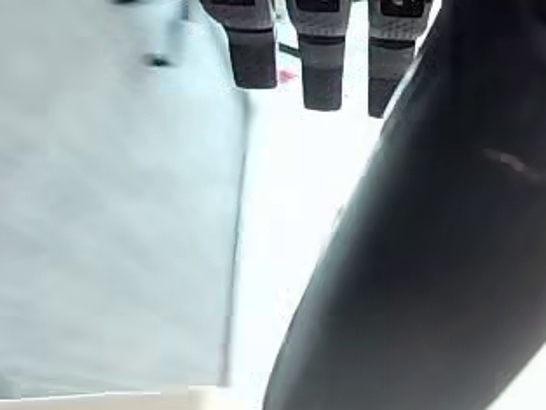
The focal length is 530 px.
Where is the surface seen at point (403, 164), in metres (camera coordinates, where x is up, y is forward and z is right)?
(0.005, 0.066, 0.016)

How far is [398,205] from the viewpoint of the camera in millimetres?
68

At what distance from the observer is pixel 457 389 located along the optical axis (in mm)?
81

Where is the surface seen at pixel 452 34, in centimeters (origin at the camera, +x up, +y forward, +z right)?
(2.0, 5.9, 2.1)

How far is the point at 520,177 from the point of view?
0.192 feet

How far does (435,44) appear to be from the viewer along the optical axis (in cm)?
6.0

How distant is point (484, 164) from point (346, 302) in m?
0.030

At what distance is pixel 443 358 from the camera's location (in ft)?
0.255

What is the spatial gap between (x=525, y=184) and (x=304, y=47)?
8.8 cm

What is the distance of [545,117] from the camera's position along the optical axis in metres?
0.053

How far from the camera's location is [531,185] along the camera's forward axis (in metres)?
0.058

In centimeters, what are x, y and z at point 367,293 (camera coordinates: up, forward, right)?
(-1.2, 7.6, 1.3)

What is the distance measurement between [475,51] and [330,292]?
0.042 m

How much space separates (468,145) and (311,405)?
5.5 cm

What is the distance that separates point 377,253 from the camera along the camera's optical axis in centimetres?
7.2

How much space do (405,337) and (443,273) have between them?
14 mm

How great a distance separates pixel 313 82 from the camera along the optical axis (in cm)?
14.5

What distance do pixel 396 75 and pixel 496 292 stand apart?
0.244ft
